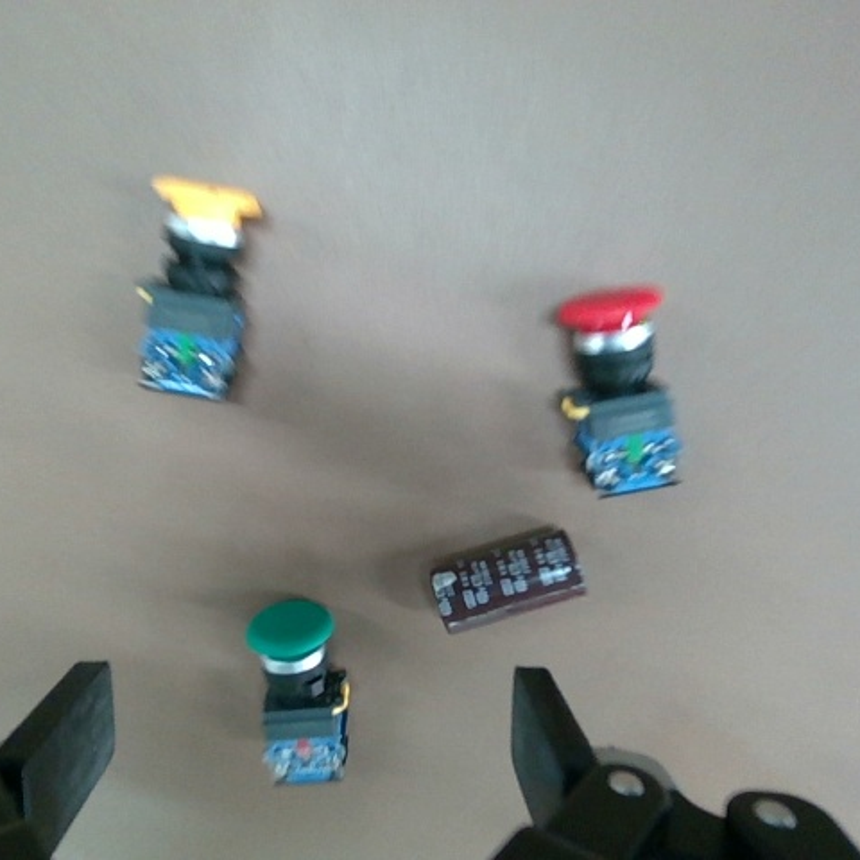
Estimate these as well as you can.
In the left-right direction, the green-capped button is displaced from the claw by 22mm left.
Ignoring sideways offset, the green-capped button is ahead of the fingertips along the gripper's axis by 133mm.
